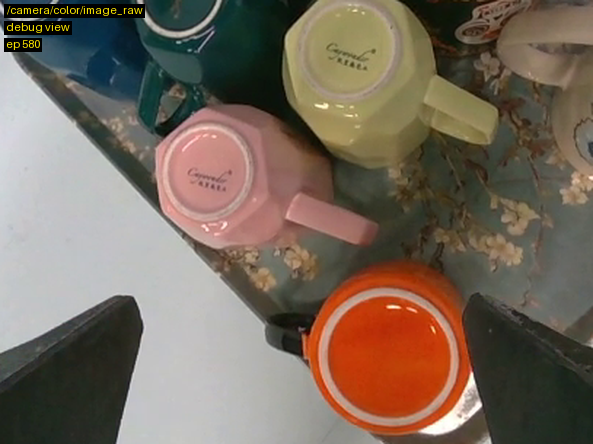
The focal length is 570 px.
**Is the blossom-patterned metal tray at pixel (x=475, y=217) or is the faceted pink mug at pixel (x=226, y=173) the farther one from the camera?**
The blossom-patterned metal tray

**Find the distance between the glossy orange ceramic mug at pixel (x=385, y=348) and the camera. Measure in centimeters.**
28.6cm

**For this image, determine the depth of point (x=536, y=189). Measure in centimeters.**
34.8cm

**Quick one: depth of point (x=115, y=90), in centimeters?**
38.3cm

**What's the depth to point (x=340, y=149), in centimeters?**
31.4cm

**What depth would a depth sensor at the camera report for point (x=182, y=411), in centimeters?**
40.1cm

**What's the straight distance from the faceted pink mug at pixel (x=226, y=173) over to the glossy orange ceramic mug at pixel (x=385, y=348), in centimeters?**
11.8cm

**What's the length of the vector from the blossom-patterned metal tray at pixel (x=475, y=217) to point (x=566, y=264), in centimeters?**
6.1cm

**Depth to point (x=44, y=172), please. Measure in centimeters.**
43.2cm

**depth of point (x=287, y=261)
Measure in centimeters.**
38.3cm

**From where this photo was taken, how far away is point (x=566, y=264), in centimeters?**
34.3cm

